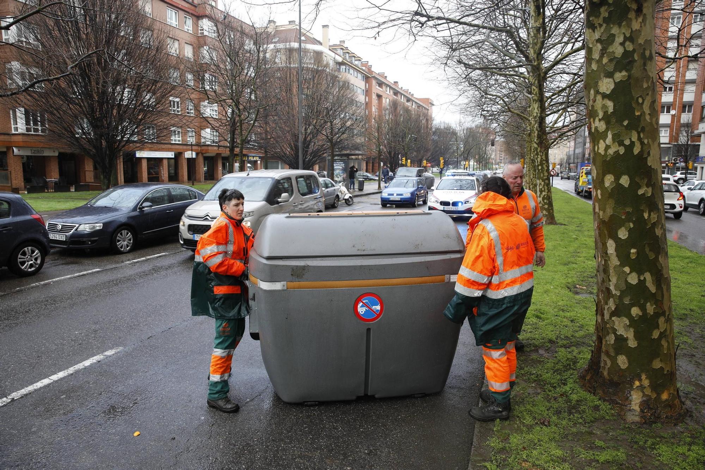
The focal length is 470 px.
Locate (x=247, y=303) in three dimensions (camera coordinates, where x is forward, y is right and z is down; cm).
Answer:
(386, -86, 56)

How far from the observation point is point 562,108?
19844 mm

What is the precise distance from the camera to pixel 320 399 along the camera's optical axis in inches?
144

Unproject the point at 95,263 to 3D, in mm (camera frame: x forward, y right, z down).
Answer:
(9672, -5257, 592)

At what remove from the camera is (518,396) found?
371cm

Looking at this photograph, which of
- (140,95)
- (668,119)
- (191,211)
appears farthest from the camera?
(668,119)

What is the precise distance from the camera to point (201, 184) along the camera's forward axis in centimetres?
4344

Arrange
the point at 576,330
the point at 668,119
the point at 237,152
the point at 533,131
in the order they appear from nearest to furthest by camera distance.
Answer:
the point at 576,330 → the point at 533,131 → the point at 237,152 → the point at 668,119

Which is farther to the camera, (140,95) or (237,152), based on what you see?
(237,152)

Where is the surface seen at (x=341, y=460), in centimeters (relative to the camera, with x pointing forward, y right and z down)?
(304, -7, 145)

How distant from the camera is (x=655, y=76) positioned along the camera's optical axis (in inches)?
131

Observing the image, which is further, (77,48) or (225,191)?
(77,48)

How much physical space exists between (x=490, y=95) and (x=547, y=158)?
407 cm

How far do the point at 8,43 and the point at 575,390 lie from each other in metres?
12.6

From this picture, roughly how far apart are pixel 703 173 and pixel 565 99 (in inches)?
1283

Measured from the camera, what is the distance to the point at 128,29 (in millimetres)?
19734

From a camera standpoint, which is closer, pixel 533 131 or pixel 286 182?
pixel 286 182

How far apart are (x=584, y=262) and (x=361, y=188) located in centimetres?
2860

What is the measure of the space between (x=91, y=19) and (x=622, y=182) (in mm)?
20496

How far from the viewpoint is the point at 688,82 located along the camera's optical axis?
182ft

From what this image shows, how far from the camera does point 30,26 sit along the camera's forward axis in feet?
60.1

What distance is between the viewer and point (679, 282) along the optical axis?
7.43 meters

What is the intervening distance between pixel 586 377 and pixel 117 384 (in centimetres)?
399
